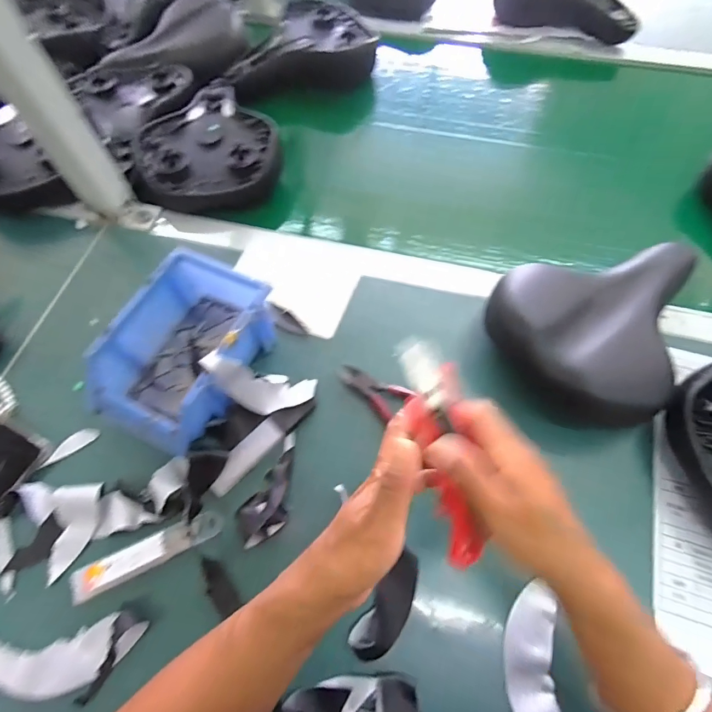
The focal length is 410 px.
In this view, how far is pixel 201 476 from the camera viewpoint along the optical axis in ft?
1.222

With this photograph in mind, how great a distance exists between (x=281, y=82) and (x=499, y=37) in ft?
1.441

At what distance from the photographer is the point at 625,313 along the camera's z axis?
15.36 inches

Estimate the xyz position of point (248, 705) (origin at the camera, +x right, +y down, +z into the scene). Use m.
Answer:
(-0.065, 0.212, 0.246)

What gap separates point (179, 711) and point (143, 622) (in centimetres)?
12.3

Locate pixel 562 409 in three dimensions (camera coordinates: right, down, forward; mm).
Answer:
(193, 50, 380)

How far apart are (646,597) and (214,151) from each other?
2.261ft

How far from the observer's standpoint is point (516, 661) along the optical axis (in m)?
0.321

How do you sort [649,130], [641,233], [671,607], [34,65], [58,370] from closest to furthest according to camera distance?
1. [671,607]
2. [34,65]
3. [58,370]
4. [649,130]
5. [641,233]

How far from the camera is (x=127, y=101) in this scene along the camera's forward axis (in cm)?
63.2

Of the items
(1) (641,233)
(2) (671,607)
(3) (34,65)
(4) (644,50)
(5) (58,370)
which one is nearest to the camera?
(2) (671,607)

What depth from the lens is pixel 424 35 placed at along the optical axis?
76.2 centimetres

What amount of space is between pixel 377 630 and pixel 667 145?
1217 mm

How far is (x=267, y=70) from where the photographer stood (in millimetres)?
816

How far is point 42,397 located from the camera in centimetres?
46.8

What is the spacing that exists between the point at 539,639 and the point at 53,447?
1.581 ft

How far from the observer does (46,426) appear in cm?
44.6

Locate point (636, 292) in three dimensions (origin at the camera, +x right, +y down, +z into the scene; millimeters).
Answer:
(281, -64, 407)

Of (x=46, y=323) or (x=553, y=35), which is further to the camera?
(x=553, y=35)

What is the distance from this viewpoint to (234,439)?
1.296 ft

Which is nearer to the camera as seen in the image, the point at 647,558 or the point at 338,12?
the point at 647,558

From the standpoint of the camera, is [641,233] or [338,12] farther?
[641,233]

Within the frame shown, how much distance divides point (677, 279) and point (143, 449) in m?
0.598
